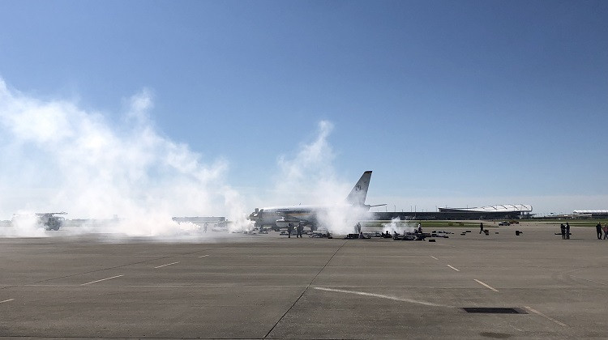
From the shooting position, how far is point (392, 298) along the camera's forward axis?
14.1 metres

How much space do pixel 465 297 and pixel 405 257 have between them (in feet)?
49.3

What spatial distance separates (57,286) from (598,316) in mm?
18378

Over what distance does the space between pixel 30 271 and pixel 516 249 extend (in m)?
34.4

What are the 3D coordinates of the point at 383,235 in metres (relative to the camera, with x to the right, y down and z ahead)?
(10.36, 8.55, 57.28)

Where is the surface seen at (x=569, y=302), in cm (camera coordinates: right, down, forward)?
(811, 405, 1335)

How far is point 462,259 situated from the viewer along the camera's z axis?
90.8 ft

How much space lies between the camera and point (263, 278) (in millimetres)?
19047

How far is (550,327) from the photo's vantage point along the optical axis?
10219mm

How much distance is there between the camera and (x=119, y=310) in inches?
488

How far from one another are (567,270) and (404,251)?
14.4 metres

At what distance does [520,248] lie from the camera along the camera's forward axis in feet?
121

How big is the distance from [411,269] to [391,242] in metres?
26.4

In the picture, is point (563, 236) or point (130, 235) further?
point (130, 235)

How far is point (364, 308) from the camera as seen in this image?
12.6 m

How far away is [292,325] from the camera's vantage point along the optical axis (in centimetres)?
1059

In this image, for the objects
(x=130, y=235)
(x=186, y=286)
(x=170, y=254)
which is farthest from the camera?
(x=130, y=235)

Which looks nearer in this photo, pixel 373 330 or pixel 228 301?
pixel 373 330

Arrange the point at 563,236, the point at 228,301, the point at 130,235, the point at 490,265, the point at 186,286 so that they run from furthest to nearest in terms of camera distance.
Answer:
the point at 130,235 > the point at 563,236 > the point at 490,265 > the point at 186,286 > the point at 228,301

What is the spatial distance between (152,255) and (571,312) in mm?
27284

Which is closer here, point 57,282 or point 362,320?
point 362,320

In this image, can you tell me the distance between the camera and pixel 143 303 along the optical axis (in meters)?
13.5

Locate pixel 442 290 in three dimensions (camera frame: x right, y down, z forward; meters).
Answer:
(4.99, 4.35, 15.78)
